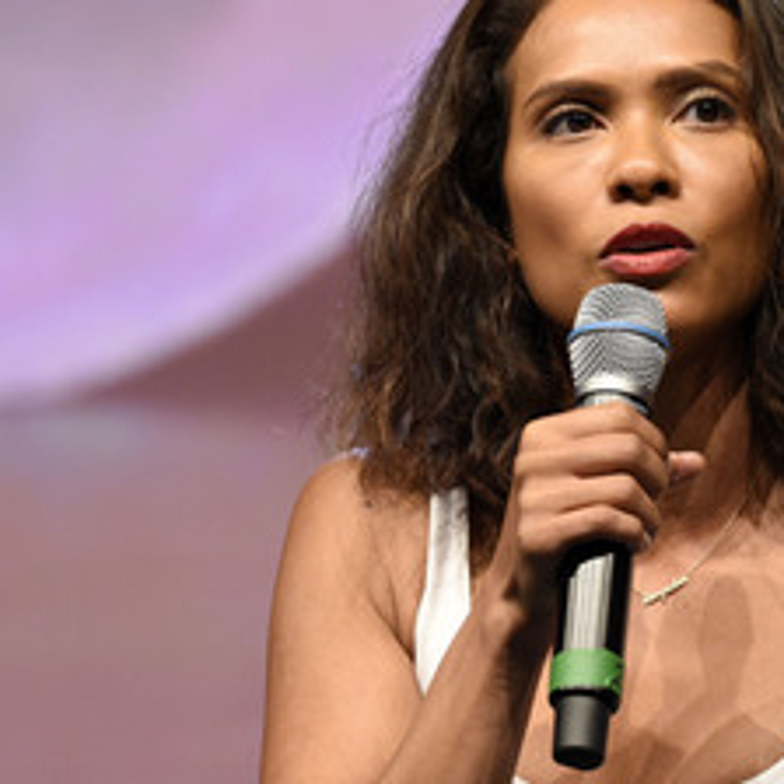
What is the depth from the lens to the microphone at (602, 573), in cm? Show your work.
Edges: (623, 282), (596, 769)
Actual span across the view ≈ 23.8 cm
Span in pixels = √((623 − 596)² + (769 − 282)²) = 488 px
Focal length ≈ 10950 px
Distance = focal length × actual span / span in pixels = 10950 × 23.8 / 488 = 534.0 cm
